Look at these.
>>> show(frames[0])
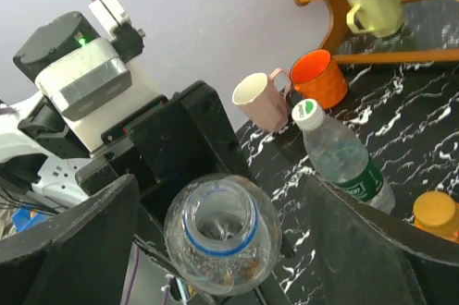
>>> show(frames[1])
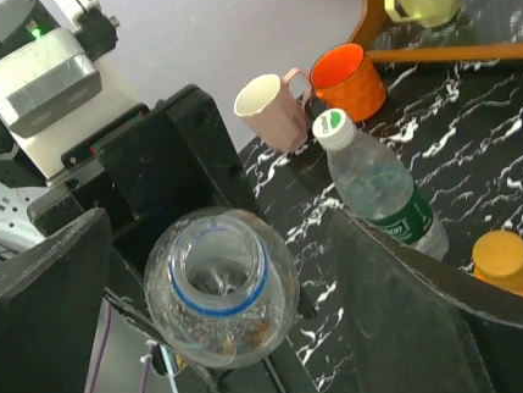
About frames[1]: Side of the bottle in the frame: right.
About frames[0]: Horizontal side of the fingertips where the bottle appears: right
